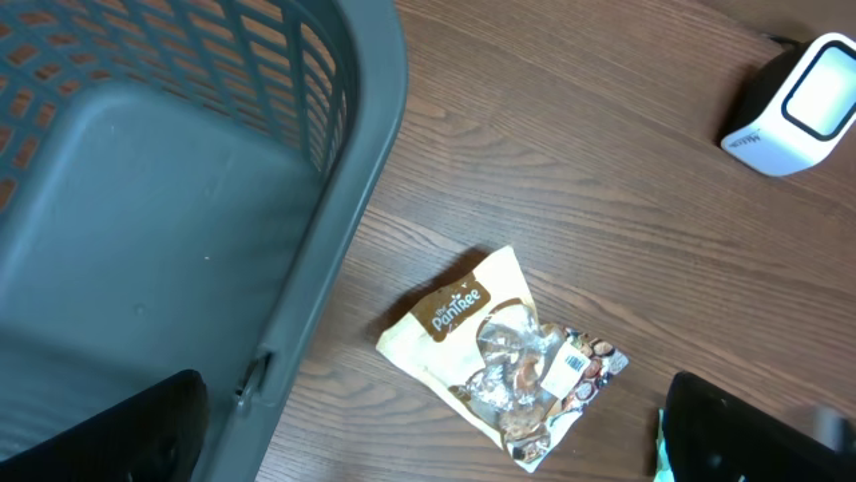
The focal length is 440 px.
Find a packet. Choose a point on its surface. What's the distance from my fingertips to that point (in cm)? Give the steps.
Where the fingertips would meet: pixel (426, 396), depth ≈ 9.5 cm
Packet: pixel (515, 370), depth ≈ 41.6 cm
Forward = object depth − fingertip depth = 41.6 − 9.5 = 32.1 cm
Right of the fingertips ≈ 8.2 cm
Down from the fingertips ≈ 8.8 cm
Total distance = √(forward² + right² + down²) = √(32.1² + 8.2² + 8.8²) = 34.3 cm
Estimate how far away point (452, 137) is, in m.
0.452
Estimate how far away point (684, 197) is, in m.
0.493
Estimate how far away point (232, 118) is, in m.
0.381
